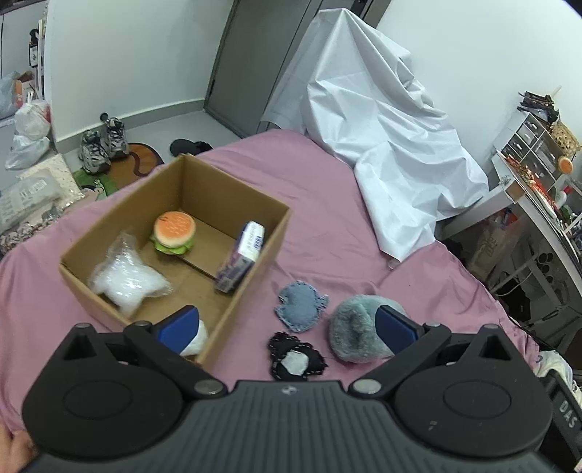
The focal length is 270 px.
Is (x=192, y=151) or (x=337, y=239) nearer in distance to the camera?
(x=337, y=239)

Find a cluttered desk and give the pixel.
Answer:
[538, 181]

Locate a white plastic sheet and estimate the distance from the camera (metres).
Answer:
(382, 138), 0.629 metres

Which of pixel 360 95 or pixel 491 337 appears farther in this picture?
pixel 360 95

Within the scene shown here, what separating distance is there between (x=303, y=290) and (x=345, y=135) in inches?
17.03

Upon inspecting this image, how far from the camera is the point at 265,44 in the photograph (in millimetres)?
1032

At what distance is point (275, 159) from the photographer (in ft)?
1.66

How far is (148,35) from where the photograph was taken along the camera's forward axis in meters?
0.81

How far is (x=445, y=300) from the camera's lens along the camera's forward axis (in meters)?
0.41

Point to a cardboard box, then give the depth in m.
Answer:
[254, 250], 0.261 m

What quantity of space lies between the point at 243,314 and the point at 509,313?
40.56 inches

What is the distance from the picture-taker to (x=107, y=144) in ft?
2.96

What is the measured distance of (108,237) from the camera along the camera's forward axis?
22.8 cm

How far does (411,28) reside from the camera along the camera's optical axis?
0.66m

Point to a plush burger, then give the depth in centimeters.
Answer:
(173, 233), 28.8 centimeters

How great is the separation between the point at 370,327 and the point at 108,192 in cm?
100.5

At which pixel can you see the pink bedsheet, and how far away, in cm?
(327, 226), 44.1 cm

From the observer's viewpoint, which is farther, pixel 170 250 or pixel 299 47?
pixel 299 47

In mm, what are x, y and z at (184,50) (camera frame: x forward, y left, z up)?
(1032, 522, 969)

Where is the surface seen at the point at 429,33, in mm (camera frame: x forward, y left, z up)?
(638, -497, 739)

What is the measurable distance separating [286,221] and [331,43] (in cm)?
52.8

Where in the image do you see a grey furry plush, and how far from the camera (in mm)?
(354, 333), 272 mm

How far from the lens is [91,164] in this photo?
0.83 m
